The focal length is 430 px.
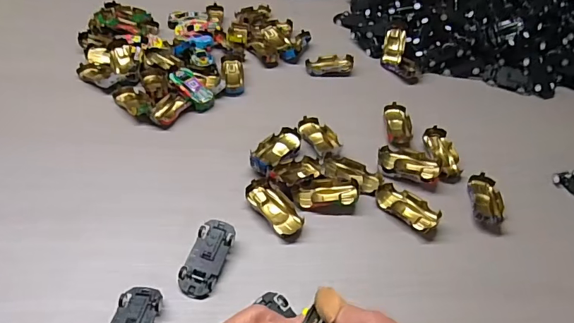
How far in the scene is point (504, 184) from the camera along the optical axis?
0.457 meters

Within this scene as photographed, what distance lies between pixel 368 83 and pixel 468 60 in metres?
0.146

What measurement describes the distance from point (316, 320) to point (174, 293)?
147 millimetres

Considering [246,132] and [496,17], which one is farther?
[496,17]

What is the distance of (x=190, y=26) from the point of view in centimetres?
61.0

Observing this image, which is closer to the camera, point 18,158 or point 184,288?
point 184,288

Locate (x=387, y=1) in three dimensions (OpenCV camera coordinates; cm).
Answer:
(15.8, -25.3, 68.0)

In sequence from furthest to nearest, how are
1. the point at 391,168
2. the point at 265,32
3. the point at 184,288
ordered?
the point at 265,32 > the point at 391,168 > the point at 184,288

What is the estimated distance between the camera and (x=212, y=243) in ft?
1.201

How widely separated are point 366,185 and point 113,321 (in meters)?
0.258

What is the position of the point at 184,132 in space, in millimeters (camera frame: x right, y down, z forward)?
(-115, -33, 485)

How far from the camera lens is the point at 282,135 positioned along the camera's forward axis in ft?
1.527

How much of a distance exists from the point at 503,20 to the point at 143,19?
0.521 m

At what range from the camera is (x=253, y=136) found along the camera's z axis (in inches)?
18.81

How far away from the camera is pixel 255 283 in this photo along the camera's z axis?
0.367 m

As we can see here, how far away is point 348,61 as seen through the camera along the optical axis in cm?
58.3

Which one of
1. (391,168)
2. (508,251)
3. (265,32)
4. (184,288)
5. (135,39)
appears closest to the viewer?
(184,288)

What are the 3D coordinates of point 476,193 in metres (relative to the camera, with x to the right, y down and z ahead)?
(0.198, 0.033, 0.449)

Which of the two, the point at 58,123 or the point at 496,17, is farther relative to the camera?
the point at 496,17

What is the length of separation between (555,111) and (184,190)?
1.530ft

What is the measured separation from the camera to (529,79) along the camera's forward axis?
580 mm

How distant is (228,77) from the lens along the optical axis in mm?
562

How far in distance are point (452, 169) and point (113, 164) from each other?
1.183ft
